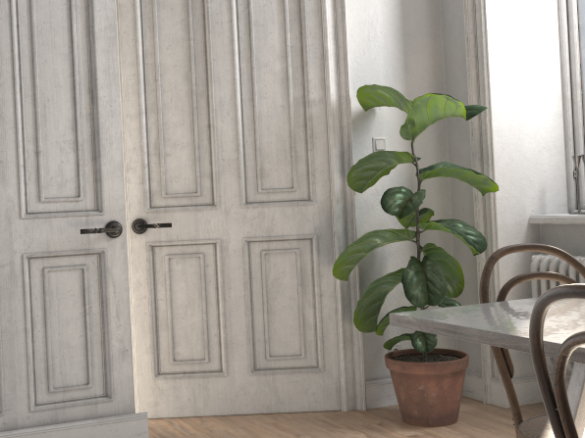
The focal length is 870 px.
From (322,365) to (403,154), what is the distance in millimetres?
1147

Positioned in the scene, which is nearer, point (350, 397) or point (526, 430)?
point (526, 430)

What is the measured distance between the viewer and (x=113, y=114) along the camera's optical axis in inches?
156

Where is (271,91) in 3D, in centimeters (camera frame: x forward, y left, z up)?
(444, 11, 65)

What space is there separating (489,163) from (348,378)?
4.25 feet

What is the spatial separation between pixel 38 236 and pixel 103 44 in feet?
3.05

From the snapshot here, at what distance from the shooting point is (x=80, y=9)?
391cm

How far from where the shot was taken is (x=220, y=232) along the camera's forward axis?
4418 millimetres

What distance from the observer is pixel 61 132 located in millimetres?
3869

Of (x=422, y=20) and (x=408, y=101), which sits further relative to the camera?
(x=422, y=20)

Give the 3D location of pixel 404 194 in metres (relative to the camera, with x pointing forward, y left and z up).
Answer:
(4.07, -0.52, 0.11)

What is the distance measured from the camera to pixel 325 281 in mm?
4455

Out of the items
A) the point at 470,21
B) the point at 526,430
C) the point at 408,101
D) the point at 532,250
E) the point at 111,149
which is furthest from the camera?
the point at 470,21

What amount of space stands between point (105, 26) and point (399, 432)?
230cm

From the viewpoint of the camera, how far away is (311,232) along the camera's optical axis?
4.44 m

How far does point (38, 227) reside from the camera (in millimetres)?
3801

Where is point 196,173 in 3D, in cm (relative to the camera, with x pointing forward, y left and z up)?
(442, 49, 23)

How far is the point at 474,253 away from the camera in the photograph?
408 centimetres

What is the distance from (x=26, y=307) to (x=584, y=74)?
298 cm

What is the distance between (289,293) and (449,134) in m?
1.22

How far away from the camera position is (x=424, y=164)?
4.69 m

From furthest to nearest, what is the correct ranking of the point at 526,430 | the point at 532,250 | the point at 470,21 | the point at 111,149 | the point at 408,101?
the point at 470,21, the point at 408,101, the point at 111,149, the point at 532,250, the point at 526,430

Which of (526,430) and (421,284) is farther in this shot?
(421,284)
